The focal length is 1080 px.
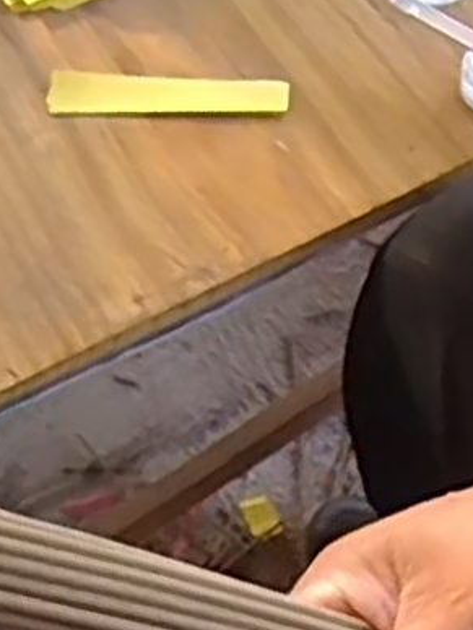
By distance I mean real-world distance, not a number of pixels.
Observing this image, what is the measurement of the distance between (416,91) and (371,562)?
0.964ft

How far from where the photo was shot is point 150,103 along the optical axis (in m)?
0.51

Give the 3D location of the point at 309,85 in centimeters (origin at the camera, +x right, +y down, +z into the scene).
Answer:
(3.5, -11.1, 50.9)

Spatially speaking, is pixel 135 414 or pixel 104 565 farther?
pixel 135 414

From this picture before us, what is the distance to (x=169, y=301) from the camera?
1.501ft

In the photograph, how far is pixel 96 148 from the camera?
501mm

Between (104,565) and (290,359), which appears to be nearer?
(104,565)

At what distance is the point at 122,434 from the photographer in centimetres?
88.9

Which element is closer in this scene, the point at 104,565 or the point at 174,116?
the point at 104,565

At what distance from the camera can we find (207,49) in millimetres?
526

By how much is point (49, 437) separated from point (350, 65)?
1.557 ft

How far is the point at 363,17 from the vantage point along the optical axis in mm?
531

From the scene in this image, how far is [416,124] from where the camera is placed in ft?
1.63

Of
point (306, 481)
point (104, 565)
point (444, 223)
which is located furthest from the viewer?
point (306, 481)

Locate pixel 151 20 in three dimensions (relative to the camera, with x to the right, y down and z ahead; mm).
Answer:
(-43, -150, 536)

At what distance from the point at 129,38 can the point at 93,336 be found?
0.17 meters

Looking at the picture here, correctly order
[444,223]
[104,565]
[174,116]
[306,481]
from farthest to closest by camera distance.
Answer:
[306,481] > [174,116] > [444,223] > [104,565]

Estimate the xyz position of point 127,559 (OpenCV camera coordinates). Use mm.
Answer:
(-24, 53, 244)

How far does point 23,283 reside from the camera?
1.528ft

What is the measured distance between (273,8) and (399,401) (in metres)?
0.21

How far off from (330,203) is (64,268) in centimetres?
12.0

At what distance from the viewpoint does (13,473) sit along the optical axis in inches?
34.32

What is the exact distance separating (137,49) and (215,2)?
1.90 inches
